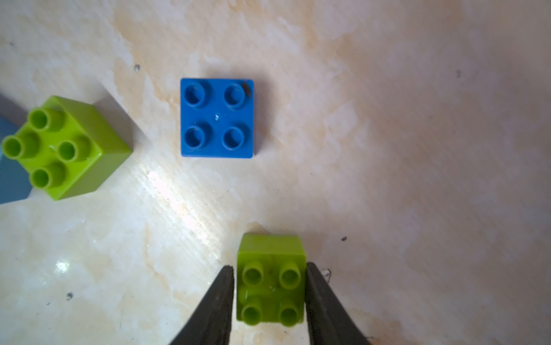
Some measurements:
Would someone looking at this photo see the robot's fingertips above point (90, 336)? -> yes
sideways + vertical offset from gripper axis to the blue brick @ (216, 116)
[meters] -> 0.023 to the left, 0.068 up
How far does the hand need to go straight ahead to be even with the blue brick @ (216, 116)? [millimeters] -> 22
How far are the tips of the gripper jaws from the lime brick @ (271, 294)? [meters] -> 0.010
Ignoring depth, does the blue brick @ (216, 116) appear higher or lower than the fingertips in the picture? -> higher
